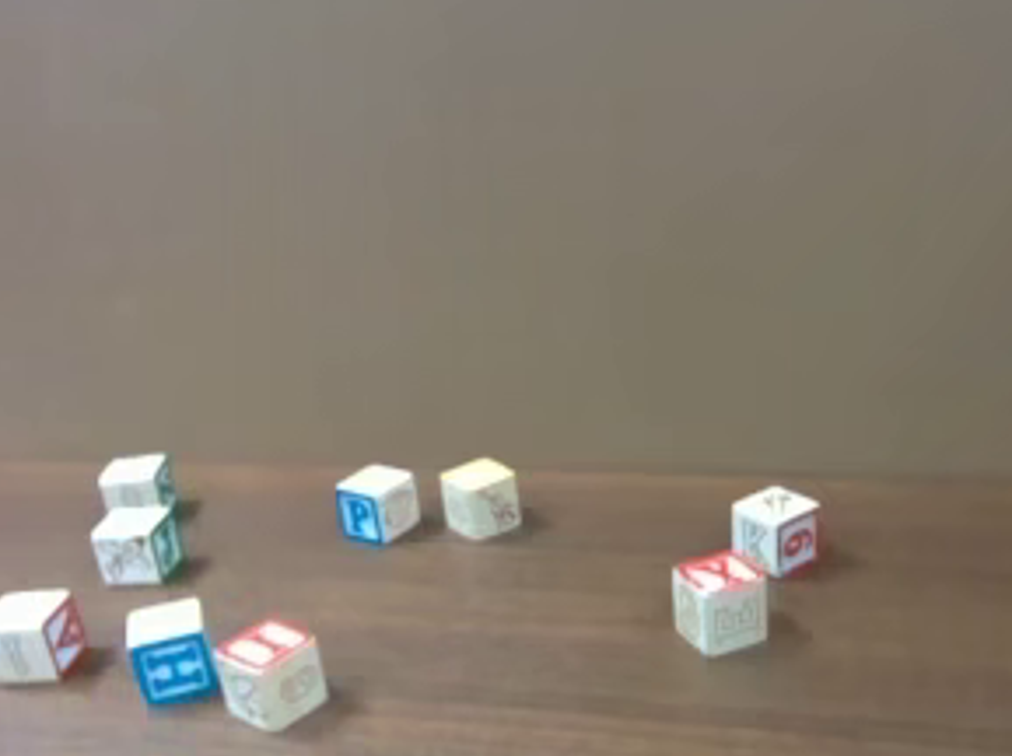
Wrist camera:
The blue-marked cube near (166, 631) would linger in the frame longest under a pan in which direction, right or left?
left

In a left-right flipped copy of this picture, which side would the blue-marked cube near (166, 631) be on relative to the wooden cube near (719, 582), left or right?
right

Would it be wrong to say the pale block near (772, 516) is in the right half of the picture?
no

